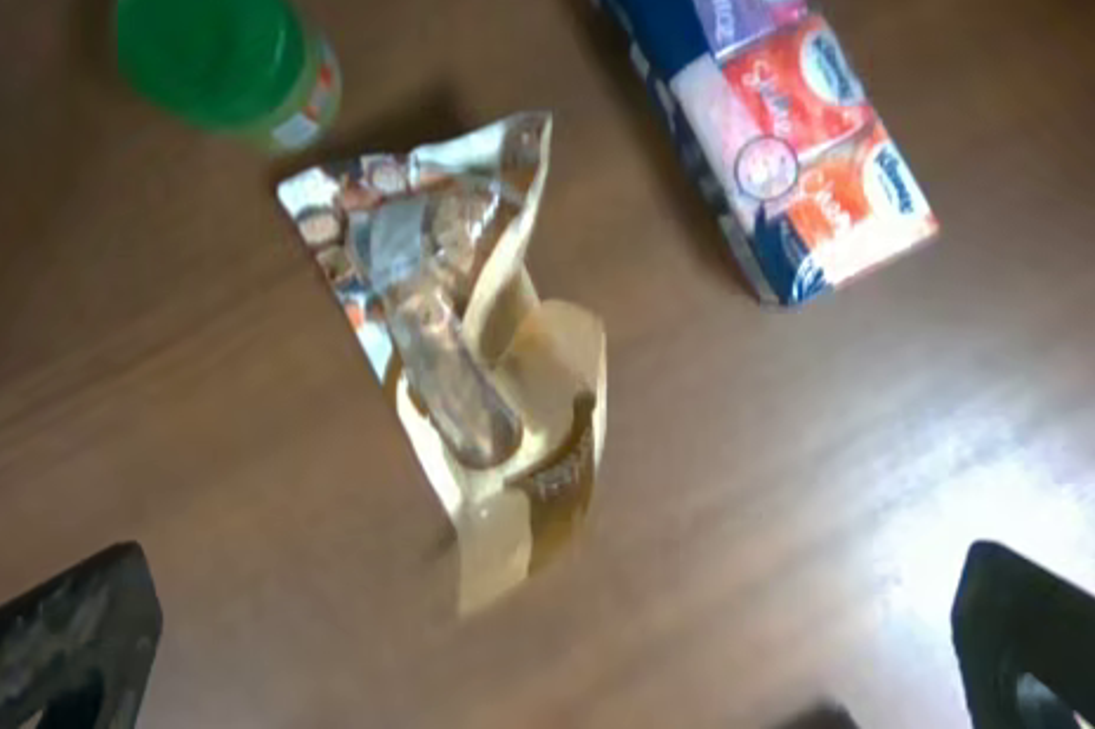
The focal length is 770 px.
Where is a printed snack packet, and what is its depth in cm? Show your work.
Location: (416, 222)
Opposite edges: (411, 152), (578, 530)
Size in the image = √((578 − 411)² + (530 − 152)²) = 413 px
True size ≈ 18.9 cm
Distance from the camera = focal length × true size / size in the image = 770 × 18.9 / 413 = 35.2 cm
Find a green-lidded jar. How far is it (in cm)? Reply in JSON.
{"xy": [223, 57], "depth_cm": 28.9}
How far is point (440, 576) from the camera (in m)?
0.38
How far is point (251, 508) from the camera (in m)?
0.38
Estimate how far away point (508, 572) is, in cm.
37.6
